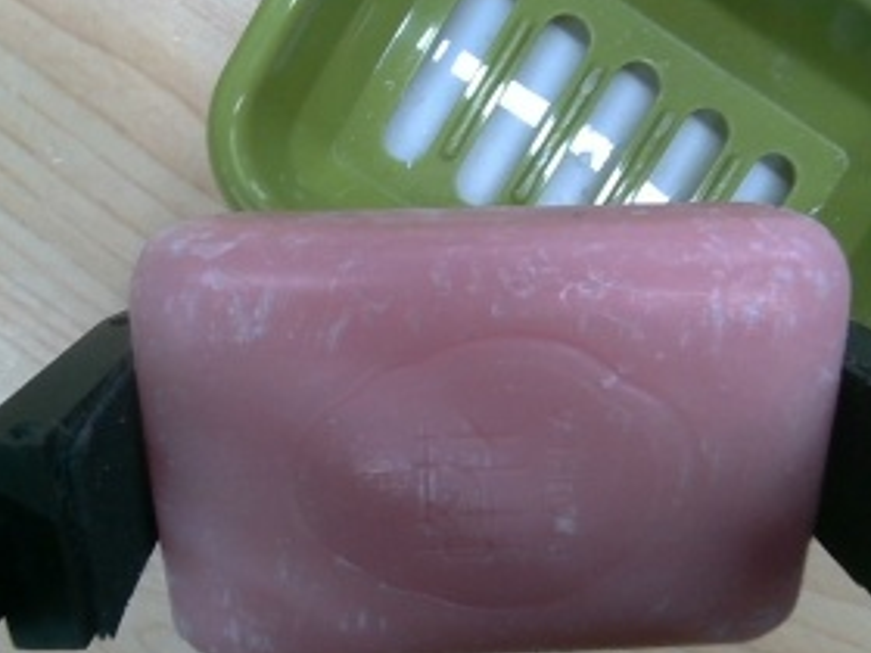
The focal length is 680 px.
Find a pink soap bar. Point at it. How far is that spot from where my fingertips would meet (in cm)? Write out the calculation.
Where the fingertips would meet: at (487, 365), depth: about 11.2 cm
Pink soap bar: at (486, 405), depth: about 6.8 cm
Ahead = object depth - fingertip depth = 6.8 - 11.2 = -4.4 cm
Right of the fingertips: about -0.4 cm
Down from the fingertips: about 0.1 cm
Straight-line distance = sqrt(ahead^2 + right^2 + down^2) = sqrt((-4.4)^2 + (-0.4)^2 + 0.1^2) = 4.4 cm
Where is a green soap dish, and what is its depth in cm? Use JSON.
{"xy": [461, 73], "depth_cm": 13.9}
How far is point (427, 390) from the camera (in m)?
0.068
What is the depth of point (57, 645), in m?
0.066
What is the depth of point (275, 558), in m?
0.074
